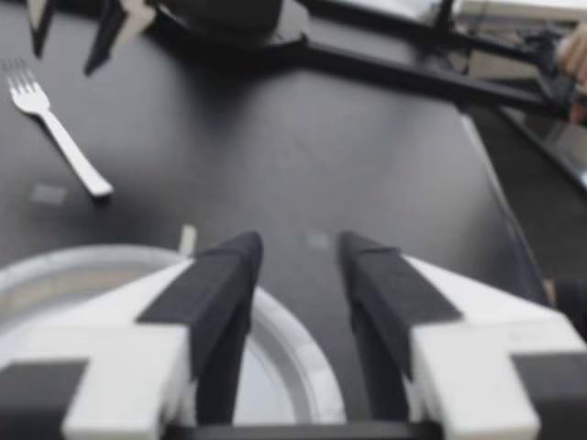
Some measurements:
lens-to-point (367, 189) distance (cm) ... 56
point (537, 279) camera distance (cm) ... 53
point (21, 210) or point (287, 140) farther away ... point (287, 140)
